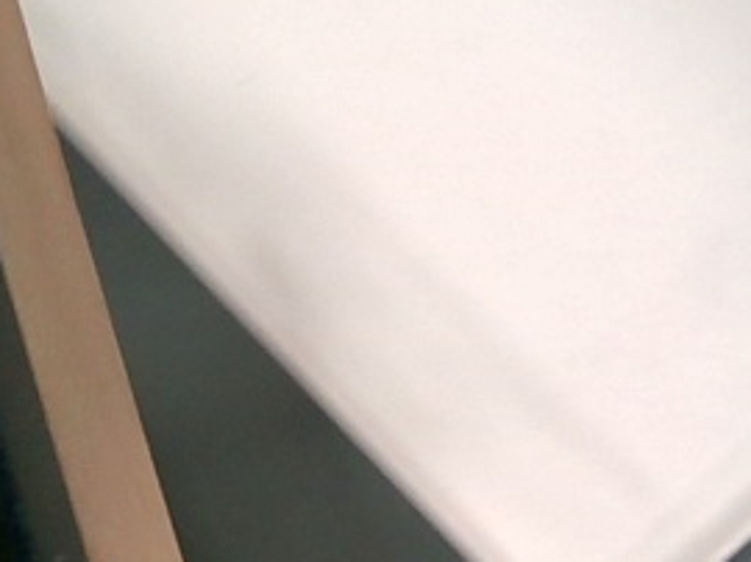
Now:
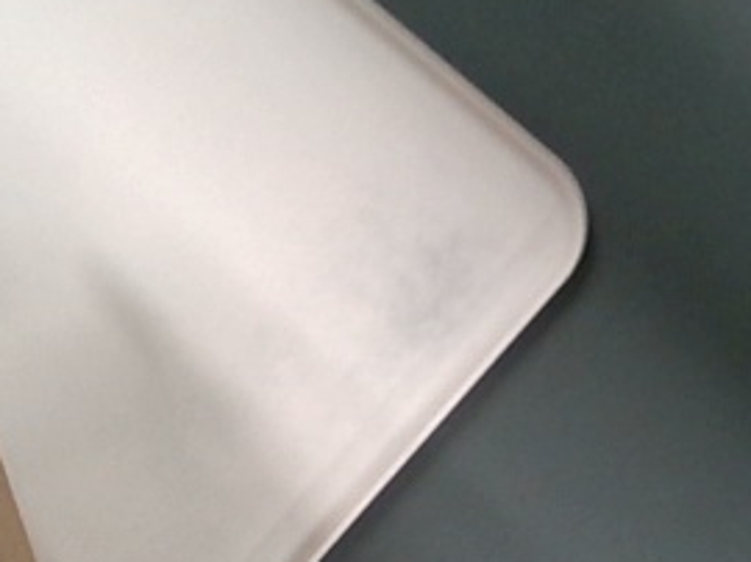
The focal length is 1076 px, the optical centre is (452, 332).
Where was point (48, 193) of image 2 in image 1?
[465, 68]
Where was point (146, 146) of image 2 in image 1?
[585, 15]
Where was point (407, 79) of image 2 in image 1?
out of view
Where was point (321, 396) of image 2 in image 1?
out of view
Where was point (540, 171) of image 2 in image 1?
out of view
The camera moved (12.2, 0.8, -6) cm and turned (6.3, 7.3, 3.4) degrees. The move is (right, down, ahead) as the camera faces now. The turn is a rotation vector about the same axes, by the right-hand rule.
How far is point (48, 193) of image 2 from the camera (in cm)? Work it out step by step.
Same point in image 1: (465, 68)
Lens distortion: small
With the camera's turn undone = (465, 68) rotated by (-6.3, -7.3, -3.4) degrees = (316, 193)
Disparity in x = 316 − 48 = 268 px
Pixels from centre = 316 − 452 = -136 px
Depth = (focal length × move right − pixels from centre × move ahead) / disparity = (1076 × 12.2 − (-136) × (-6)) / 268 = (13127.2 − 816) / 268 = 12311.2 / 268 = 45.9 cm
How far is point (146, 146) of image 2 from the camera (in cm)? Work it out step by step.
Same point in image 1: (585, 15)
Lens distortion: small
With the camera's turn undone = (585, 15) rotated by (-6.3, -7.3, -3.4) degrees = (431, 139)
Disparity in x = 431 − 146 = 285 px
Pixels from centre = 431 − 452 = -21 px
Depth = (focal length × move right − pixels from centre × move ahead) / disparity = (1076 × 12.2 − (-21) × (-6)) / 285 = (13127.2 − 126) / 285 = 13001.2 / 285 = 45.6 cm
